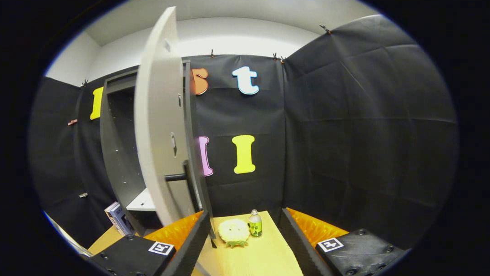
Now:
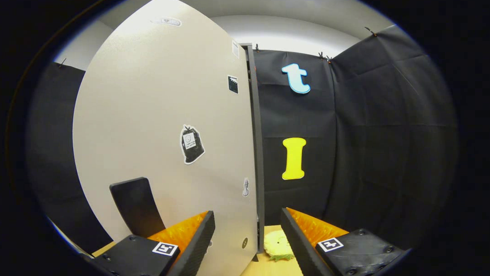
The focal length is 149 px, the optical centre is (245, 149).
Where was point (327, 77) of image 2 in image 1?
[278, 77]
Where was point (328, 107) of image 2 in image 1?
[277, 105]
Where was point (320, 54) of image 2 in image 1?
[274, 55]
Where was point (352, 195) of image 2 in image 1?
[303, 185]
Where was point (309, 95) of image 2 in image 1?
[257, 96]
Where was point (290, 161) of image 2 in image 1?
[240, 156]
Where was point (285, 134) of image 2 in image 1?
[233, 132]
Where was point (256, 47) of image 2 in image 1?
[211, 52]
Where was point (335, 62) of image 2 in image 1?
[287, 62]
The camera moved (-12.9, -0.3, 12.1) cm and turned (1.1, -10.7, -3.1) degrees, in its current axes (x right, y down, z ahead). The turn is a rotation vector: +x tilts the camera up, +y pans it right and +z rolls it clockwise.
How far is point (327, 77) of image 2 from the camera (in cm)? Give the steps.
Same point in image 1: (278, 77)
Lens distortion: too large to triangulate
Depth by eye ≈ 90.1 cm
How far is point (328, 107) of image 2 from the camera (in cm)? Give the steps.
Same point in image 1: (277, 105)
Lens distortion: too large to triangulate
Depth by eye ≈ 90.9 cm
